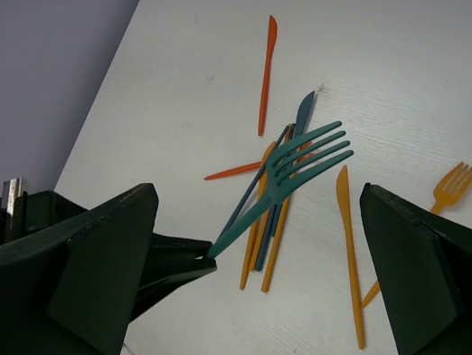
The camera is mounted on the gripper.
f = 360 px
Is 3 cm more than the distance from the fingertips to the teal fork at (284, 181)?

yes

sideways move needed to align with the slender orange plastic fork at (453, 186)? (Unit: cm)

Looks like 19.1 cm right.

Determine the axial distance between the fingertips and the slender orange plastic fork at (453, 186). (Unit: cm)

Close to 11.2 cm.

